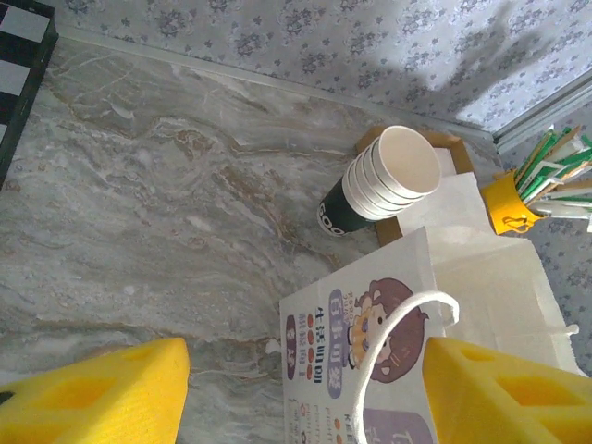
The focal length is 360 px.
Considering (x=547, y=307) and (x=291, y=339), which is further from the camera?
(x=291, y=339)

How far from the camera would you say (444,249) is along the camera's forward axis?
28.8cm

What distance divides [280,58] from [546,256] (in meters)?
0.70

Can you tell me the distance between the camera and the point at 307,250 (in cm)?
51.7

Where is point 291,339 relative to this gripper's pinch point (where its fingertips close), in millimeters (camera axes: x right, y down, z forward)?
(-11, 101, 327)

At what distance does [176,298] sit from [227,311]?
61 millimetres

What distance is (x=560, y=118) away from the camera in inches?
30.95

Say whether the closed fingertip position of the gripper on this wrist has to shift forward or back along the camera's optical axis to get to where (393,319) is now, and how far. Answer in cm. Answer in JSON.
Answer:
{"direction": "forward", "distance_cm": 4.9}

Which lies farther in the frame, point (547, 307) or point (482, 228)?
point (482, 228)

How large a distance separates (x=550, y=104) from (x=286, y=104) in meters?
0.60

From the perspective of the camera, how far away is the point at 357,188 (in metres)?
0.43

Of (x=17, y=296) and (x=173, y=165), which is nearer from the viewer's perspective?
(x=17, y=296)

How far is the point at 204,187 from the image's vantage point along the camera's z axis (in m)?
0.48

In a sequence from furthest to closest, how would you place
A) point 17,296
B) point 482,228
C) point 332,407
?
point 482,228 → point 17,296 → point 332,407

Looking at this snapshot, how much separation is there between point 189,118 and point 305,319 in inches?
12.76

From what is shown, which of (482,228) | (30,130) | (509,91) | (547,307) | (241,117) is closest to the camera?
(547,307)

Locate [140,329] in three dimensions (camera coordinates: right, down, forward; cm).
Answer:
(-17.3, 11.6, 39.0)

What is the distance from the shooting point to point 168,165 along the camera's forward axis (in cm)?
47.5

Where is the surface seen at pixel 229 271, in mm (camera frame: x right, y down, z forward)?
(-89, 61, 456)

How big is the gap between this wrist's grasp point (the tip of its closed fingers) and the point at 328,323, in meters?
0.26

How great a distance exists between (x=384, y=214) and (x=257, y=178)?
0.623ft

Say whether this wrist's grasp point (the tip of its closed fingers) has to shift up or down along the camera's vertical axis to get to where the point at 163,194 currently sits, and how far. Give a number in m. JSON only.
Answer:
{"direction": "up", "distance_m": 0.070}

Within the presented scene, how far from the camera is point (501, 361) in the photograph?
7.5 cm

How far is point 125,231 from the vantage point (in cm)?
42.0

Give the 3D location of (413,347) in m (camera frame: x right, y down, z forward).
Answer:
(0.074, 0.081, 0.235)

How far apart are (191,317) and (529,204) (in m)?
0.55

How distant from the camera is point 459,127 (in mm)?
830
